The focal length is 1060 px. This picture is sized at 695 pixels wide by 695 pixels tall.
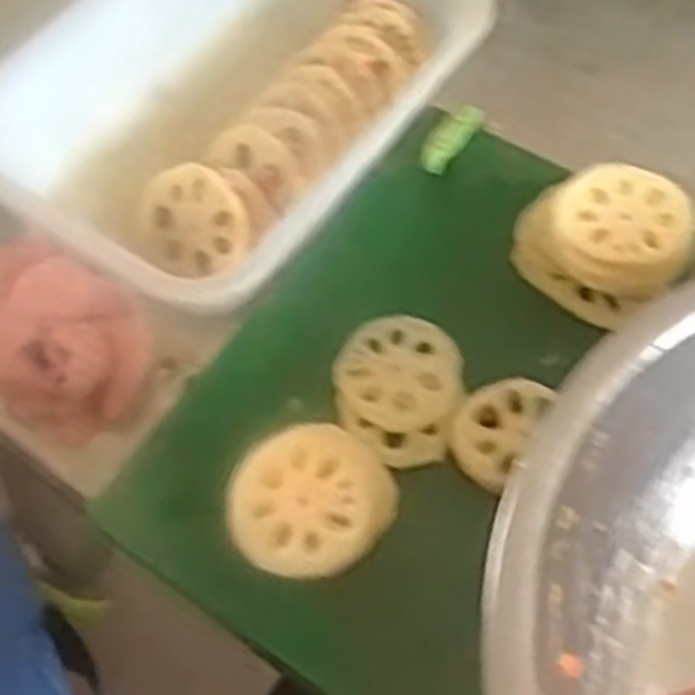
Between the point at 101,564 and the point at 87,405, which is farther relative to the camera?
the point at 101,564

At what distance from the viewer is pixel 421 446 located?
52.3cm

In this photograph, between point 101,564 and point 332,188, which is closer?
point 332,188

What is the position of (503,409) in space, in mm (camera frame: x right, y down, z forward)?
(75, 30, 527)

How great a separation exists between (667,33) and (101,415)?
1.413 feet

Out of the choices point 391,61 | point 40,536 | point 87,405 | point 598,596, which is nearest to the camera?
point 598,596

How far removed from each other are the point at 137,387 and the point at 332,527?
0.448 ft

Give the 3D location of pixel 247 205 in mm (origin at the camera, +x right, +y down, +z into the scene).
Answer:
(-53, -75, 553)

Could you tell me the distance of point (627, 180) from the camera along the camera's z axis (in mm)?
543

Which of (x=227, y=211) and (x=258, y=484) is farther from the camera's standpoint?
(x=227, y=211)

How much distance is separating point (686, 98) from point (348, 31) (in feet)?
0.690

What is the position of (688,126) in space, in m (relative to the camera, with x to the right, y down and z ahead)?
(0.206, -0.134, 0.650)

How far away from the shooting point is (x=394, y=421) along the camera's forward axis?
52.5 centimetres

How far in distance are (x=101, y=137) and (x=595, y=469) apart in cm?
34.5

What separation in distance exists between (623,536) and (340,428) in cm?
13.8

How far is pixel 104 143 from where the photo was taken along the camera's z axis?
619mm

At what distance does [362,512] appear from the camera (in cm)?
48.3

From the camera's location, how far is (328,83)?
1.956 ft

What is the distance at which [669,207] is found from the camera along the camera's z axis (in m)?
0.540

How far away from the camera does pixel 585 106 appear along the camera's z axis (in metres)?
0.656

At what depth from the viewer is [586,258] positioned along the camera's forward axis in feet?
1.773

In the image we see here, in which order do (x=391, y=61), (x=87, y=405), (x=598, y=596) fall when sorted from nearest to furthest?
1. (x=598, y=596)
2. (x=87, y=405)
3. (x=391, y=61)

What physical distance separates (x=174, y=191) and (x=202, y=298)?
0.257 ft
